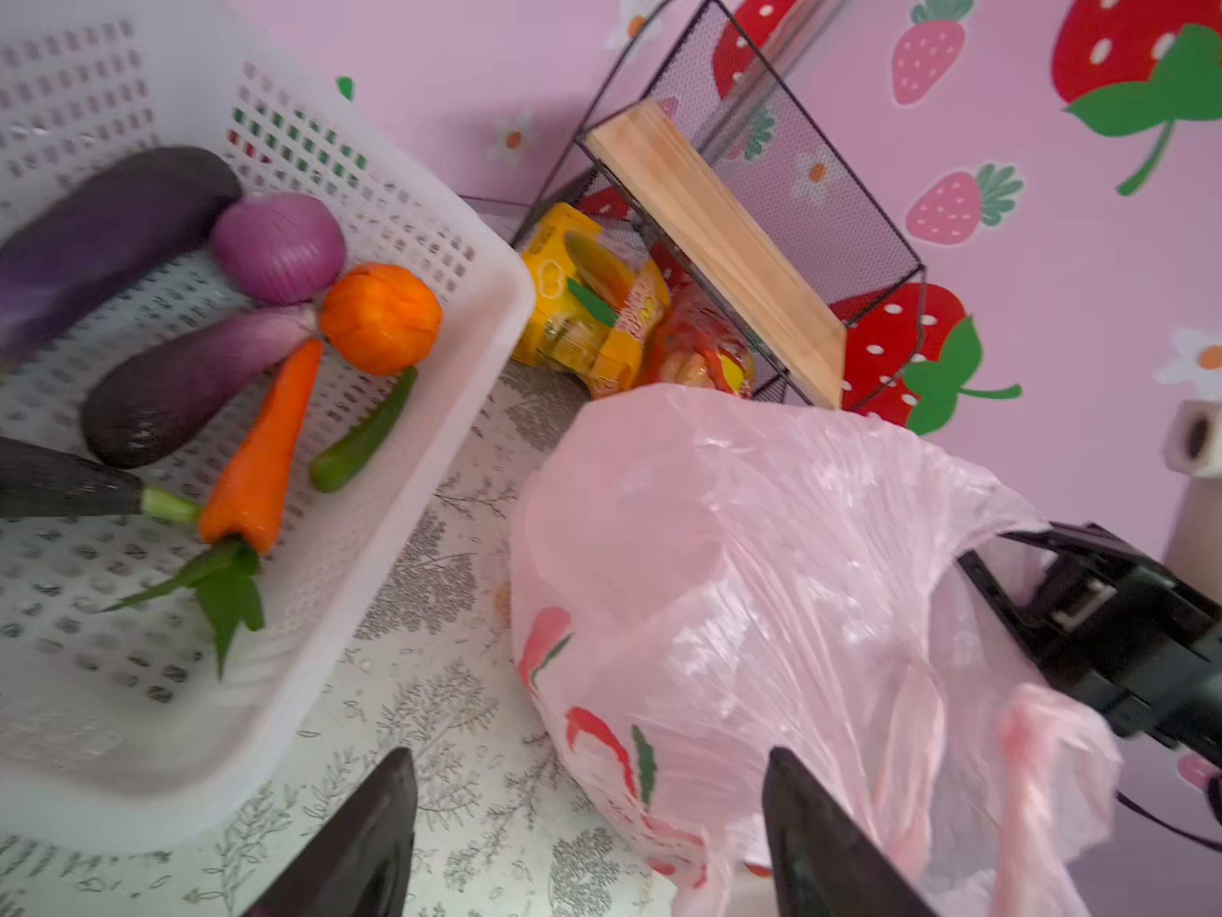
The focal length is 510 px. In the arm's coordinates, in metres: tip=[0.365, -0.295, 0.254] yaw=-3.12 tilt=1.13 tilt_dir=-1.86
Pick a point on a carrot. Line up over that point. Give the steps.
Carrot: at (244, 507)
Going straight down, the gripper lands at: (332, 819)
Gap right in the picture ≈ -0.080 m
Gap up in the picture ≈ 0.123 m
Picture right, in the arm's axes = (cos(yaw), sin(yaw)) = (cos(-3.12), sin(-3.12)) = (-1.000, -0.022)
Picture up, in the arm's axes = (-sin(yaw), cos(yaw)) = (0.022, -1.000)
Move = gap right · picture right + gap up · picture up = -0.080 · (-1.000, -0.022) + 0.123 · (0.022, -1.000) = (0.083, -0.121) m
Goal = tip + move = (0.365, -0.295) + (0.083, -0.121) = (0.448, -0.416) m
Length of the move = √(0.083² + (-0.121)²) = 0.147 m
Lined up before the move (within 0.02 m)? 0.147 ≥ 0.02, so no
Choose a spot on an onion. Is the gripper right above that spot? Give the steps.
Onion: at (280, 253)
Going straight down, the gripper lands at: (332, 819)
Gap right in the picture ≈ -0.107 m
Gap up in the picture ≈ 0.261 m
Picture right, in the arm's axes = (cos(yaw), sin(yaw)) = (cos(-3.12), sin(-3.12)) = (-1.000, -0.022)
Picture up, in the arm's axes = (-sin(yaw), cos(yaw)) = (0.022, -1.000)
Move = gap right · picture right + gap up · picture up = -0.107 · (-1.000, -0.022) + 0.261 · (0.022, -1.000) = (0.113, -0.259) m
Goal = tip + move = (0.365, -0.295) + (0.113, -0.259) = (0.478, -0.554) m
Length of the move = √(0.113² + (-0.259)²) = 0.283 m
Lined up (within 0.02 m)? 0.283 ≥ 0.02, so no
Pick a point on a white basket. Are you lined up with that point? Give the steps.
White basket: at (41, 704)
Going straight down, the gripper lands at: (332, 819)
Gap right in the picture ≈ -0.128 m
Gap up in the picture ≈ 0.038 m
Picture right, in the arm's axes = (cos(yaw), sin(yaw)) = (cos(-3.12), sin(-3.12)) = (-1.000, -0.022)
Picture up, in the arm's axes = (-sin(yaw), cos(yaw)) = (0.022, -1.000)
Move = gap right · picture right + gap up · picture up = -0.128 · (-1.000, -0.022) + 0.038 · (0.022, -1.000) = (0.129, -0.035) m
Goal = tip + move = (0.365, -0.295) + (0.129, -0.035) = (0.494, -0.330) m
Length of the move = √(0.129² + (-0.035)²) = 0.134 m
Lined up (within 0.02 m)? 0.134 ≥ 0.02, so no
